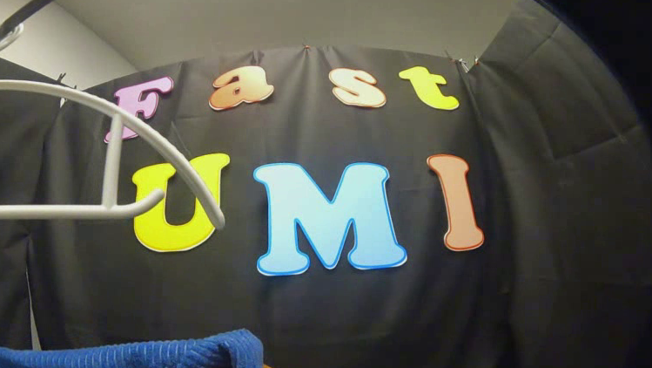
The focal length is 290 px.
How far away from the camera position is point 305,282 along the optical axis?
1.889ft

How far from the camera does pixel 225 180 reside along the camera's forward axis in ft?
2.31

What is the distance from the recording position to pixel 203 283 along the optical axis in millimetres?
558

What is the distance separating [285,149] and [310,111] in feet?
0.59

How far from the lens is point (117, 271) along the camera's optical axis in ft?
1.79

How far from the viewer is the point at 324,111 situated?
0.84m

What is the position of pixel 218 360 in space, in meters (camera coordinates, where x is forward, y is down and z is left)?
(0.090, 0.084, 0.042)

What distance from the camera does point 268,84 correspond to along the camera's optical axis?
0.91 m

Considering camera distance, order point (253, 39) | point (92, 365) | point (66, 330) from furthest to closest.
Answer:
point (253, 39) > point (66, 330) > point (92, 365)

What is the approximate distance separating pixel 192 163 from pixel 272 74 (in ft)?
1.58

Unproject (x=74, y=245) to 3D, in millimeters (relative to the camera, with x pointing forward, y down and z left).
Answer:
(563, 172, 740)

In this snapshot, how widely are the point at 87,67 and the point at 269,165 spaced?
2225 mm

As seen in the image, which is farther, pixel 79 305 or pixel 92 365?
pixel 79 305

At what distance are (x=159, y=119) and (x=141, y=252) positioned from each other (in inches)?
21.15

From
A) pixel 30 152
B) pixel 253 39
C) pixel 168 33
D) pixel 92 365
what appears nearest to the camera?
pixel 92 365

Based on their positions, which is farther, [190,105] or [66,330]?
[190,105]

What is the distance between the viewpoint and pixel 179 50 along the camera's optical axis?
7.159 feet

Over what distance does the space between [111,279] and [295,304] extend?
0.50 metres

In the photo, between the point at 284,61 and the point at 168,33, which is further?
the point at 168,33

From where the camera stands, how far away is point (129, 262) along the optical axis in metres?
0.56

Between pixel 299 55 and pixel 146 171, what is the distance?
75.8 centimetres

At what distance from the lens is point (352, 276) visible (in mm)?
593

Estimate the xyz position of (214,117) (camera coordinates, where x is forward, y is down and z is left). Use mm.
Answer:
(827, -256, 337)
